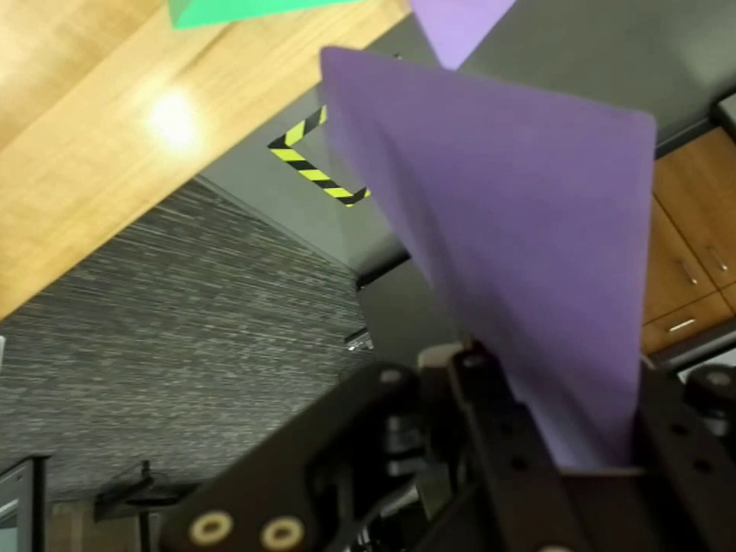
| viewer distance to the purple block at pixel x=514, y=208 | 11 centimeters |
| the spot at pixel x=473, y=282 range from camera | 12 centimeters |
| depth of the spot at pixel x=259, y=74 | 36 centimeters |
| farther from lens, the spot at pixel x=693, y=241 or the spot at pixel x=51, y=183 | The spot at pixel x=693, y=241 |
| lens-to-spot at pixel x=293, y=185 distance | 194 centimeters |
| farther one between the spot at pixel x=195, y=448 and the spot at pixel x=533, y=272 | The spot at pixel x=195, y=448 |
